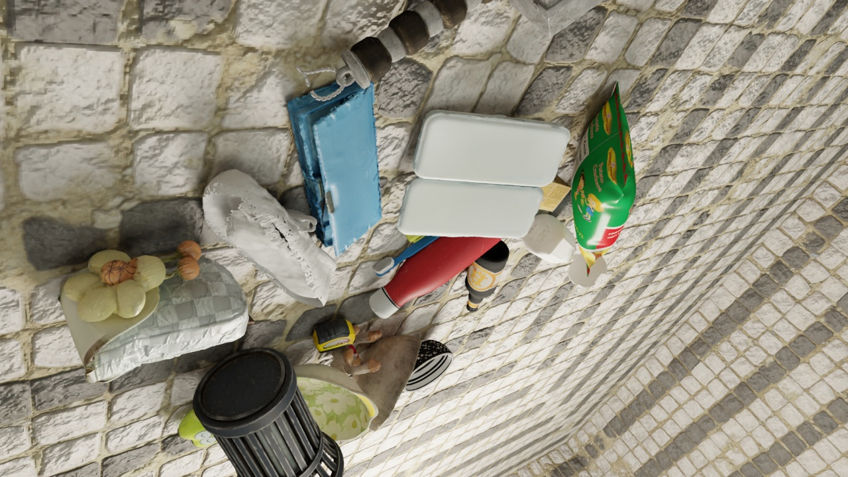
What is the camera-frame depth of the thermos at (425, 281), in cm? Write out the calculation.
Edge pixels: (378, 317), (492, 238)
Real size across the view: about 21.5 cm
Apparent size = sqrt((492 - 378)^2 + (317 - 238)^2) = 139 px
Focal length: about 610 px
Depth = focal length * real size / apparent size = 610 * 21.5 / 139 = 94.4 cm
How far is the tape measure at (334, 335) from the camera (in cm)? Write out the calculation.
Edge pixels: (313, 339), (355, 329)
Real size across the view: about 6.8 cm
Apparent size = sqrt((355 - 313)^2 + (339 - 329)^2) = 43 px
Depth = focal length * real size / apparent size = 610 * 6.8 / 43 = 96.5 cm
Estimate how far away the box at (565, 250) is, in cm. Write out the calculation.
Edge pixels: (531, 225), (596, 280)
Real size across the view: about 15.5 cm
Apparent size = sqrt((596 - 531)^2 + (280 - 225)^2) = 85 px
Depth = focal length * real size / apparent size = 610 * 15.5 / 85 = 111.2 cm
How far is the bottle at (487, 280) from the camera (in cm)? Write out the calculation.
Edge pixels: (501, 240), (471, 311)
Real size across the view: about 14.0 cm
Apparent size = sqrt((501 - 471)^2 + (311 - 240)^2) = 77 px
Depth = focal length * real size / apparent size = 610 * 14.0 / 77 = 110.9 cm
